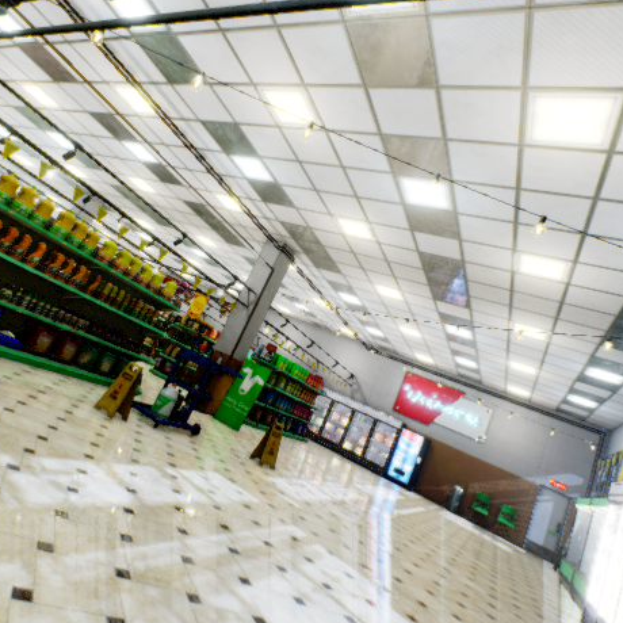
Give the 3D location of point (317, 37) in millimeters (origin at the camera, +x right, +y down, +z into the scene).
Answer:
(63, -3151, 4730)

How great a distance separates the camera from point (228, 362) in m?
11.3

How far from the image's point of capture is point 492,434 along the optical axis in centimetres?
1800

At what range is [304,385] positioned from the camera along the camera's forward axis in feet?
54.7

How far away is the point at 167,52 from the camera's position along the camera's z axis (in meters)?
6.02

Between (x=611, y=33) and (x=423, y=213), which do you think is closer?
(x=611, y=33)

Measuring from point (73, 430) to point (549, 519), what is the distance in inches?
681

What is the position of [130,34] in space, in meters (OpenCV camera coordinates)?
(-2.69, -4.13, 5.95)

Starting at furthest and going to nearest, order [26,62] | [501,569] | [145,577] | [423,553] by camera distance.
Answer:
1. [501,569]
2. [26,62]
3. [423,553]
4. [145,577]

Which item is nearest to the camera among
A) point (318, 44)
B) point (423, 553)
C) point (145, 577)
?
point (145, 577)

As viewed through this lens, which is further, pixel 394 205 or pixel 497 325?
pixel 497 325

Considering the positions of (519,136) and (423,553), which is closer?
(519,136)

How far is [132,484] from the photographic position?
3.87 m

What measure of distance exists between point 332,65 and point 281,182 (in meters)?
3.63

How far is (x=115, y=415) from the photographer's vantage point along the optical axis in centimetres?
614

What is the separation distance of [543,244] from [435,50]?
12.7ft

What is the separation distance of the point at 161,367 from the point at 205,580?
42.4ft

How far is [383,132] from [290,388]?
33.7 ft

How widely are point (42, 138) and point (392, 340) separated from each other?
1425 centimetres

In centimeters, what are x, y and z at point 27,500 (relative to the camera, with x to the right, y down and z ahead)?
(-179, 118, 272)

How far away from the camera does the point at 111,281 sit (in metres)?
8.06

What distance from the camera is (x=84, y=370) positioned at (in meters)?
7.59

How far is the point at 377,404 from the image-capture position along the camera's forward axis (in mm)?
19920
